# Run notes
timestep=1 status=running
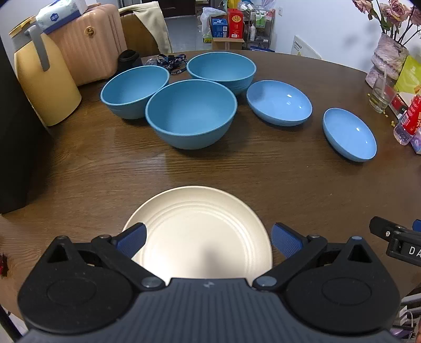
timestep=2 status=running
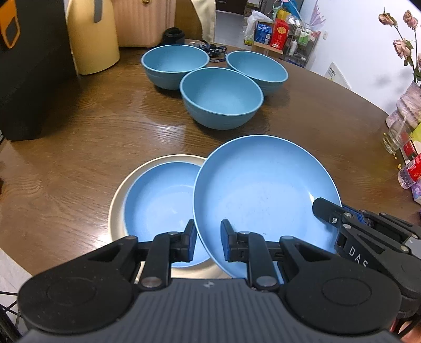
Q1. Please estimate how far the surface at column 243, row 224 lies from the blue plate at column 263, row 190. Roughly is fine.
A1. 4 cm

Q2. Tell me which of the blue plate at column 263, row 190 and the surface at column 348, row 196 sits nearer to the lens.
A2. the blue plate at column 263, row 190

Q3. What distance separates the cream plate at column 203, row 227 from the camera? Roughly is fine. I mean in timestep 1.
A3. 26 cm

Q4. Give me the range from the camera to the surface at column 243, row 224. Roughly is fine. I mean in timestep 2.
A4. 17 cm

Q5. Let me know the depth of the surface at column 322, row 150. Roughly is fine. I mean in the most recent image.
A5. 38 cm

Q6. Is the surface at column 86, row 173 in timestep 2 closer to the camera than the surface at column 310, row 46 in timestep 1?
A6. yes

